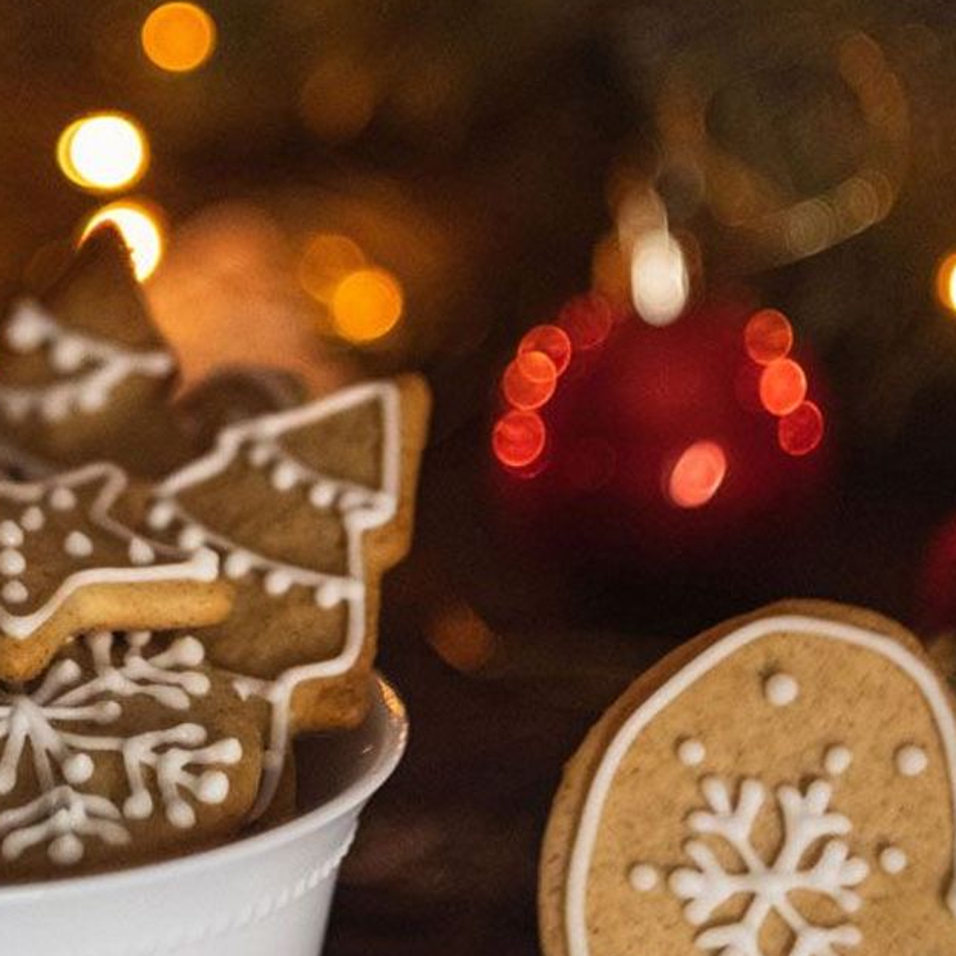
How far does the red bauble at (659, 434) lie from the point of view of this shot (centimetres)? Depth: 59.6 centimetres.
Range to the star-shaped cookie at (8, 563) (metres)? Its depth is about 0.415 metres.
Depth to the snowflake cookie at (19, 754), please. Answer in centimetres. About 40.1 centimetres.
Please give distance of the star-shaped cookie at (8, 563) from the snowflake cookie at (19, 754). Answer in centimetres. 3.0 centimetres or so.
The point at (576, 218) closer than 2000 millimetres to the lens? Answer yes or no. yes
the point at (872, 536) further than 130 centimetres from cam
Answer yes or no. no
